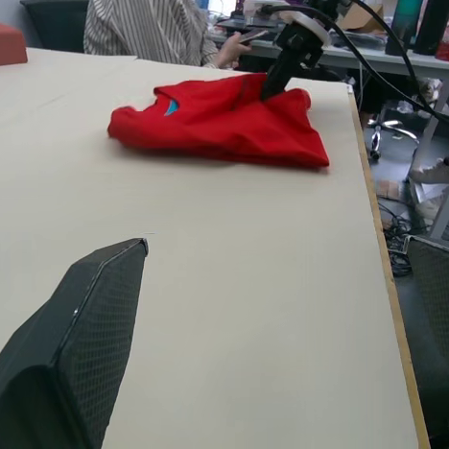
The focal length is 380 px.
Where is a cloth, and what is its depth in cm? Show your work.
Position in the image: (151, 24)
Edge pixels: (87, 17), (206, 29)
Size in pixels = √((206 − 87)² + (29 − 17)²) = 120 px
Physical size ≈ 30.8 cm
Depth = focal length × physical size ÷ size in pixels = 380 × 30.8 ÷ 120 = 97.5 cm
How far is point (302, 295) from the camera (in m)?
0.218
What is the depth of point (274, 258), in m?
0.243
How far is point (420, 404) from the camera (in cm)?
16.7
